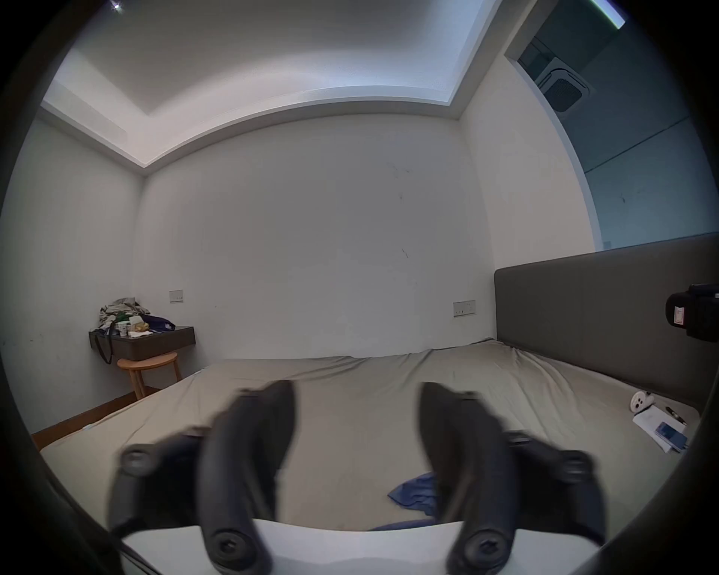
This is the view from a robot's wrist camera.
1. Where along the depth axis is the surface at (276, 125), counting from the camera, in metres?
approximately 1.359 metres
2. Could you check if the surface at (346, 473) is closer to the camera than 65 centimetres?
yes
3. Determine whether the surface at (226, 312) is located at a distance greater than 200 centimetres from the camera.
no
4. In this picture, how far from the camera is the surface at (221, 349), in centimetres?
approximately 132.8 centimetres
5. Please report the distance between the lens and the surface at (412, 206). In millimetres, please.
approximately 1357 millimetres
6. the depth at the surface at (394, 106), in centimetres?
approximately 128.2 centimetres
